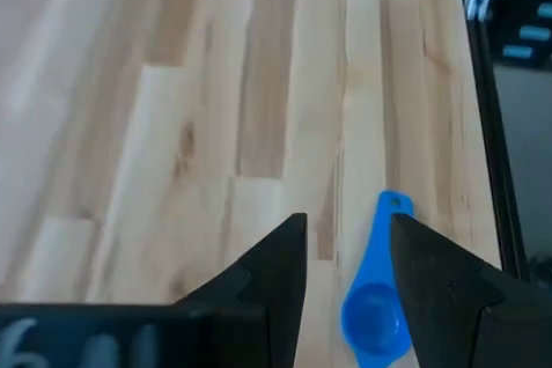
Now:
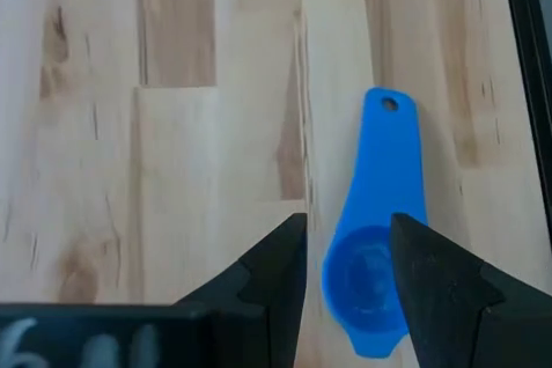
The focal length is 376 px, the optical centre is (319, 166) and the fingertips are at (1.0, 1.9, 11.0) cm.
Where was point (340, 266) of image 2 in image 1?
[355, 307]
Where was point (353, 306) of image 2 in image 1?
[363, 336]
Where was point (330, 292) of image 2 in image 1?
[346, 326]
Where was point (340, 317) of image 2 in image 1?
[352, 344]
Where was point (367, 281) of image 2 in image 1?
[375, 319]
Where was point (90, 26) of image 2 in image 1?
[209, 136]
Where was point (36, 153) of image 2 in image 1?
[165, 213]
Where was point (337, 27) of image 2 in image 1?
[364, 149]
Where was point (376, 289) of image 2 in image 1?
[382, 324]
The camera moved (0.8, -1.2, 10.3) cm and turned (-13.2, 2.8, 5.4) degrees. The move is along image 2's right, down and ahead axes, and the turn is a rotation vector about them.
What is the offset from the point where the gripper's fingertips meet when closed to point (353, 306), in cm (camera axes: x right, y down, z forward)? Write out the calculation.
In image 1: (363, 336)
Lens distortion: small
Corrected for the turn = (363, 336) rotated by (13.2, -2.8, -5.4) degrees = (353, 236)
Disparity in y = 236 - 306 = -70 px
Pixels from centre = 236 - 166 = 70 px
Depth = (focal length * move down - pixels from centre * move ahead) / disparity = (376 * (-1.2) - 70 * 10.3) / (-70) = (-451.2 - 721) / (-70) = -1172.2 / (-70) = 16.7 cm
Right of the camera = (x - centre x) * depth / focal length = (353 - 319) * 16.7 / 376 = 1.5 cm
Down from the camera = (y - centre y) * depth / focal length = (306 - 166) * 16.7 / 376 = 6.2 cm
Offset = (right, down, depth) - fingertips = (1.5, 6.2, 16.7) - (1.0, 1.9, 11.0) = (0.5, 4.3, 5.7) cm
Between the fingers? no
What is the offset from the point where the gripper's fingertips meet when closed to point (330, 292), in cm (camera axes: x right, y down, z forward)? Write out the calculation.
In image 1: (346, 326)
Lens distortion: small
Corrected for the turn = (346, 326) rotated by (13.2, -2.8, -5.4) degrees = (336, 229)
Disparity in y = 229 - 292 = -63 px
Pixels from centre = 229 - 166 = 63 px
Depth = (focal length * move down - pixels from centre * move ahead) / disparity = (376 * (-1.2) - 63 * 10.3) / (-63) = (-451.2 - 648.9) / (-63) = -1100.1 / (-63) = 17.5 cm
Right of the camera = (x - centre x) * depth / focal length = (330 - 319) * 17.5 / 376 = 0.5 cm
Down from the camera = (y - centre y) * depth / focal length = (292 - 166) * 17.5 / 376 = 5.9 cm
Offset = (right, down, depth) - fingertips = (0.5, 5.9, 17.5) - (1.0, 1.9, 11.0) = (-0.5, 4.0, 6.5) cm
Between the fingers? no
